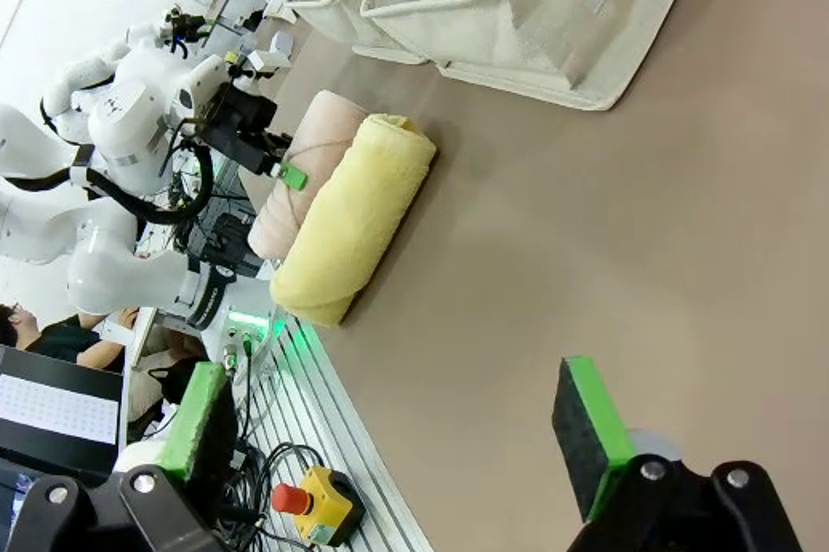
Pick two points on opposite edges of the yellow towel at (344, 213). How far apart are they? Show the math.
Physical size ~ 8.4 cm
Endpoints: (315, 197), (389, 237)
Size in pixels = sqrt((389 - 315)**2 + (237 - 197)**2) = 84 px
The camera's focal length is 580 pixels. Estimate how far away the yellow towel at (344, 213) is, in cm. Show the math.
Depth = focal length * physical size / size in pixels = 580 * 8.4 / 84 = 58.0 cm
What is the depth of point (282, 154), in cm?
72.8
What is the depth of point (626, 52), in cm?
38.5
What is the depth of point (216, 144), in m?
0.71
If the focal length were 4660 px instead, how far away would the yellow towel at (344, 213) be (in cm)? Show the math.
Depth = focal length * physical size / size in pixels = 4660 * 8.4 / 84 = 466.0 cm
